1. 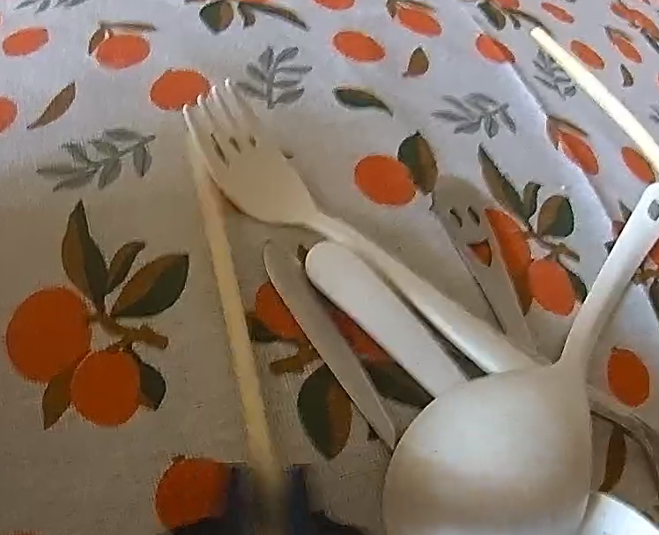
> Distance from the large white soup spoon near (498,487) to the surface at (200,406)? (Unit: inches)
I get 3.0 inches.
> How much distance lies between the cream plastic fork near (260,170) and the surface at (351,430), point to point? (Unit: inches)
Estimated: 3.3 inches.
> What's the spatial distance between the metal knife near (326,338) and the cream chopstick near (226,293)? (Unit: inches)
Looks like 1.2 inches.
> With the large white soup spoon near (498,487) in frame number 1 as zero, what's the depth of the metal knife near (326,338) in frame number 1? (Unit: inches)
Close to 1.3 inches.
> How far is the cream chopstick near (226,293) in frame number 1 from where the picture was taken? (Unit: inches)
5.8 inches, roughly.
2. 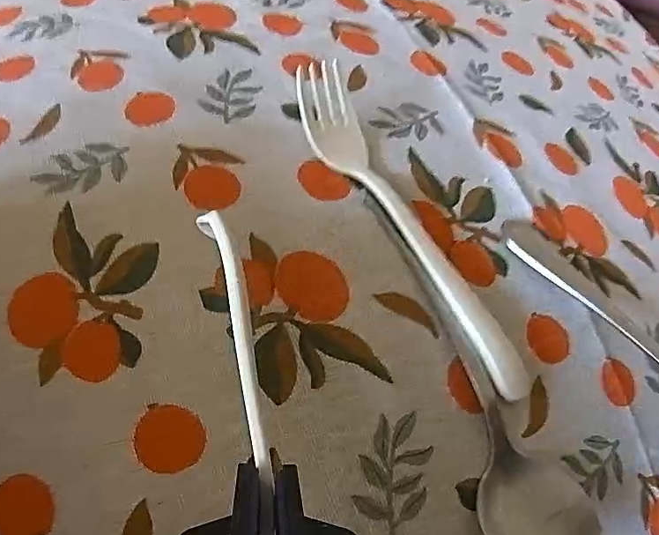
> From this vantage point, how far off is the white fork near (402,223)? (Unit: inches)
Looks like 8.0 inches.
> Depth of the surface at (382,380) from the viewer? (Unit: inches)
The depth is 6.8 inches.
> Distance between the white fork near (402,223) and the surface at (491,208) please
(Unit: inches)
About 1.9 inches, straight-line.
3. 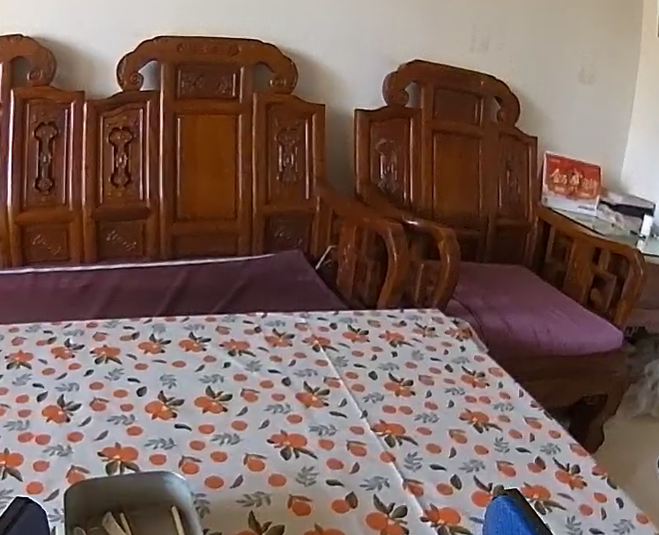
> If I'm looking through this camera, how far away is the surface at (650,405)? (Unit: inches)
Depth: 67.2 inches.
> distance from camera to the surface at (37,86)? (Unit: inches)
It's about 52.9 inches away.
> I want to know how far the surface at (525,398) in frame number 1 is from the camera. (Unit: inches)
About 4.9 inches from the camera.
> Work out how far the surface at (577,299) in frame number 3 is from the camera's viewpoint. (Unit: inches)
Its depth is about 64.3 inches.
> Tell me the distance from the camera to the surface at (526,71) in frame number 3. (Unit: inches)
73.0 inches.
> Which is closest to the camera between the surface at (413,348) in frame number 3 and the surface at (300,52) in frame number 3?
Looks like the surface at (413,348) in frame number 3.
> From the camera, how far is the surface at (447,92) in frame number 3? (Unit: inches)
Maybe 68.6 inches.
